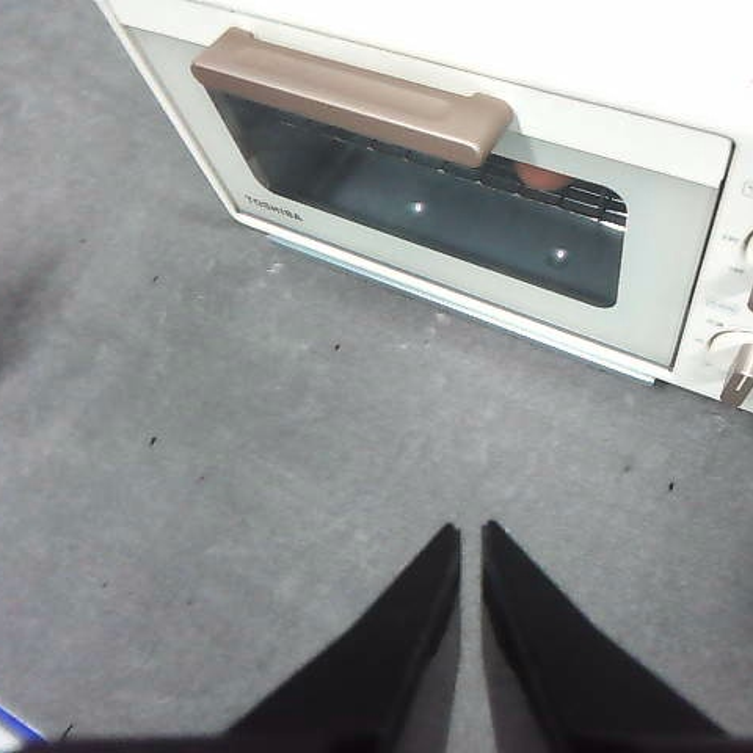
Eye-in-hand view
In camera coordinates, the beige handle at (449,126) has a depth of 257 mm.
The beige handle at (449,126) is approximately 24 mm in width.
